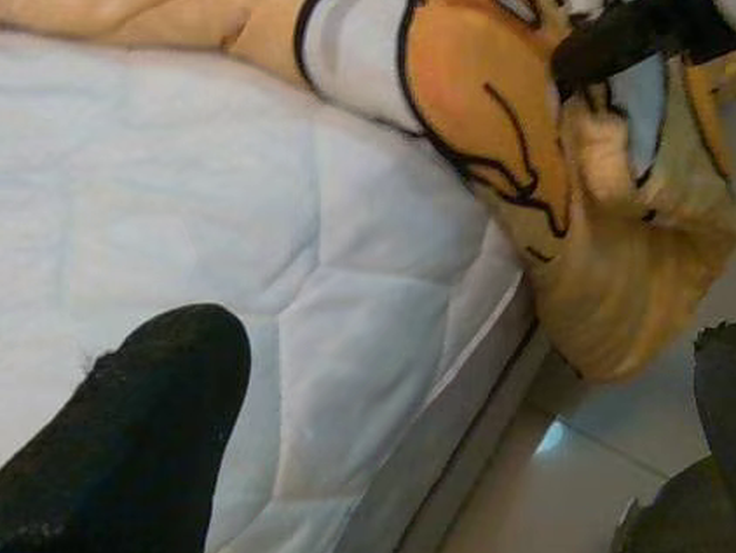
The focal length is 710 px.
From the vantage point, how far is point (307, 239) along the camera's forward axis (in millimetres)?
348

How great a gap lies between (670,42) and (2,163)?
0.33 metres

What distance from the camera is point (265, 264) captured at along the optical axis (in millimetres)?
337

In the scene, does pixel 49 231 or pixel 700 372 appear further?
pixel 49 231

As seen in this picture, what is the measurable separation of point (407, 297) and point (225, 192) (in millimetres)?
106

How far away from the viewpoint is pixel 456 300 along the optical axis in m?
0.41

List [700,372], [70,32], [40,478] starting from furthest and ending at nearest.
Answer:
[70,32], [700,372], [40,478]

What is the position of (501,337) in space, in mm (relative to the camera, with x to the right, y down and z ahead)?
(93, 42, 484)

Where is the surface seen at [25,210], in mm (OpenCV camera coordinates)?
(-158, -31, 336)

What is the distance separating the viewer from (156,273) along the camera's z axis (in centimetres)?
32.4

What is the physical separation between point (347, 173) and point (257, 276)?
7.4 centimetres

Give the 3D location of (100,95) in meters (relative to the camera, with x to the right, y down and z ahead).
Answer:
(-0.139, -0.094, 0.375)

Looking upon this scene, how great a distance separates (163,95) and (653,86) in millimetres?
283

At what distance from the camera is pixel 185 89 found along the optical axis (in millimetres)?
376

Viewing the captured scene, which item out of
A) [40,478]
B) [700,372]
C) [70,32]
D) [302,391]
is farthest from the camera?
[70,32]

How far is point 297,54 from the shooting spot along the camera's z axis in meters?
0.36

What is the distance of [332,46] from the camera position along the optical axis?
1.190 ft

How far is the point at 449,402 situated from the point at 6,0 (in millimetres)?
341

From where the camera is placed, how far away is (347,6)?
1.200 feet

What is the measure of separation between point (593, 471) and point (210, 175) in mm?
677

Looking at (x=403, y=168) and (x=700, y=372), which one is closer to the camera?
(x=700, y=372)

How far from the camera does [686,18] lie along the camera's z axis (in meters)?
0.31
